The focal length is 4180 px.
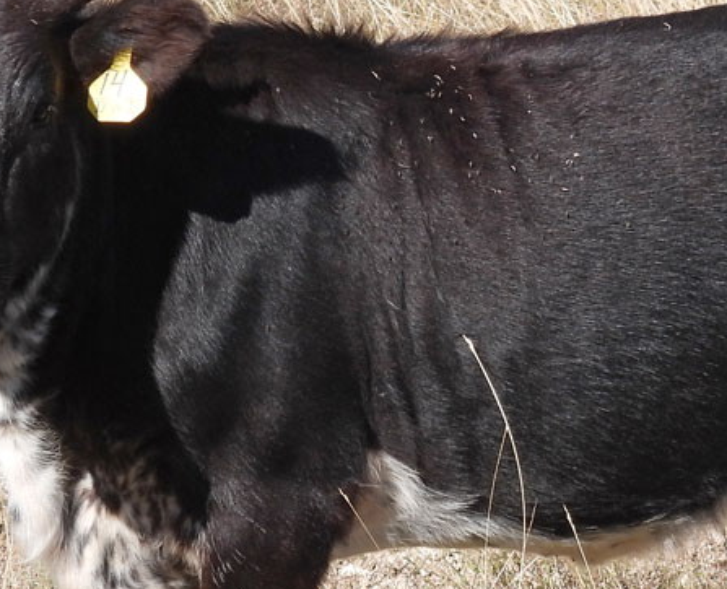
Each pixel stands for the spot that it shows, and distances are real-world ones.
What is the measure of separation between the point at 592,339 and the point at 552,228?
9.1 inches

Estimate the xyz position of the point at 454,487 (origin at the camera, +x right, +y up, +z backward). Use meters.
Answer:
(0.18, -0.38, -8.18)

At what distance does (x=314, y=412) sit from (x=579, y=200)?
705mm

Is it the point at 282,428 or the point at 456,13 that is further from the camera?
the point at 456,13

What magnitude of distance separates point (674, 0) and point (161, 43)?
671 centimetres

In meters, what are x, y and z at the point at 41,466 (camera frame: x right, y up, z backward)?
(-0.63, -0.33, -8.14)

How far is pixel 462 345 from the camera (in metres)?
8.12

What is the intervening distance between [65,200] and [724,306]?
4.25ft

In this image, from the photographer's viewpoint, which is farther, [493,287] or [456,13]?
[456,13]

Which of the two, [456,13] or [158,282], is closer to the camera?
[158,282]

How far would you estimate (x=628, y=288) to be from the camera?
814 centimetres

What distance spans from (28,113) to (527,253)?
1.05 m

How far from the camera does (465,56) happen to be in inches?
341

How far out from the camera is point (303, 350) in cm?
793

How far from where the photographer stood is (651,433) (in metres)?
8.15

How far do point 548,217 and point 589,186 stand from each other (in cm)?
10

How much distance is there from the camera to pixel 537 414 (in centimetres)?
816

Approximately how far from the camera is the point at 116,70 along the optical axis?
25.9 ft

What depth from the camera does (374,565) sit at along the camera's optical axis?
11.7 m

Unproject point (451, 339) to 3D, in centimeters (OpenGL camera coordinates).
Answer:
(17, -9, -813)

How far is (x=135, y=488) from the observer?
8.02m
